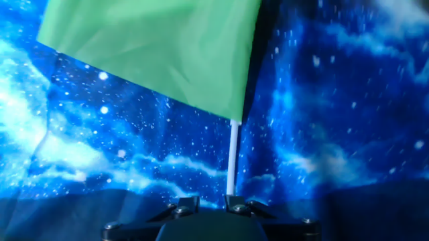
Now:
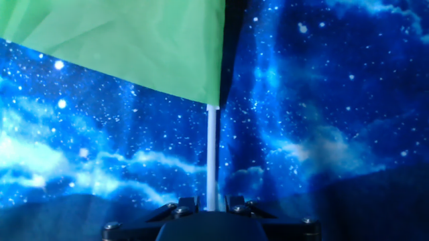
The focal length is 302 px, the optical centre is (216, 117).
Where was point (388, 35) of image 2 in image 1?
[387, 72]
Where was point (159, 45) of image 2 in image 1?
[192, 65]
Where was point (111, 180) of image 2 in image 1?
[144, 178]
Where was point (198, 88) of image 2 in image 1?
[224, 104]
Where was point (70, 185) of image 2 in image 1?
[108, 180]
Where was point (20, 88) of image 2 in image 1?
[67, 93]
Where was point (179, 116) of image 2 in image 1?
[206, 128]
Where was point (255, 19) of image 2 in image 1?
[276, 49]
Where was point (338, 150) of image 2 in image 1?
[339, 164]
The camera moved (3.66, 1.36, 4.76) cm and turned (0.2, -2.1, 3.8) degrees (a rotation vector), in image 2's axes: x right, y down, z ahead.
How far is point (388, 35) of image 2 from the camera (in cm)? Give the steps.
Match in image 1: (387, 72)
Lens distortion: small
Without the rotation = (387, 72) rotated by (-0.2, 2.1, -3.8) degrees = (398, 60)
Parallax in y = 60 - 35 = 25 px
Pixels from centre = 60 - 117 = -57 px
Depth = (focal length * move down - pixels from centre * move ahead) / parallax = (302 * 1.36 - (-57) * 4.76) / 25 = (410.72 - (-271.32)) / 25 = 682.04 / 25 = 27.3 cm
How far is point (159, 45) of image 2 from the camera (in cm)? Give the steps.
Match in image 1: (192, 65)
Lens distortion: small
Without the rotation = (192, 65) rotated by (-0.2, 2.1, -3.8) degrees = (200, 68)
Parallax in x = 200 - 159 = 41 px
Pixels from centre = 200 - 216 = -16 px
Depth = (focal length * move right - pixels from centre * move ahead) / parallax = (302 * 3.66 - (-16) * 4.76) / 41 = (1105.32 - (-76.16)) / 41 = 1181.48 / 41 = 28.8 cm
